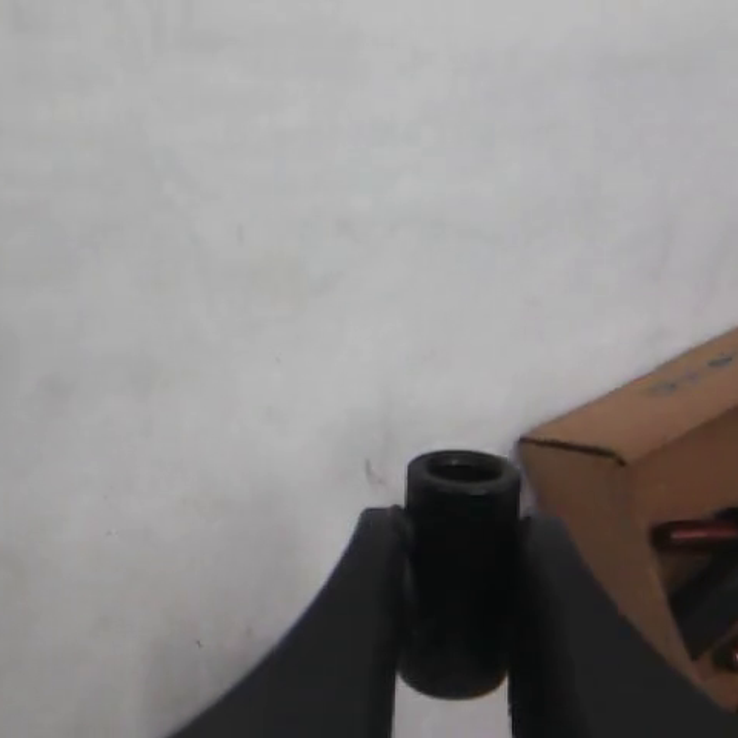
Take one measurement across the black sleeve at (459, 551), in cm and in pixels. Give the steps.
Real span ≈ 3.6 cm
Edges: (452, 699), (465, 450)
Span in pixels = sqrt((465 - 452)^2 + (699 - 450)^2) = 249 px
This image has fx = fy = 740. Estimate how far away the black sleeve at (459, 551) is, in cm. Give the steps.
Depth = focal length * real span / span in pixels = 740 * 3.6 / 249 = 10.7 cm
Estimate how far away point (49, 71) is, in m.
0.166
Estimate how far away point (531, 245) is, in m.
0.218
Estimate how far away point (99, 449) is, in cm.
17.6
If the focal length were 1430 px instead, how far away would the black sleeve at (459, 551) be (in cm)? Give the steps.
Depth = focal length * real span / span in pixels = 1430 * 3.6 / 249 = 20.7 cm
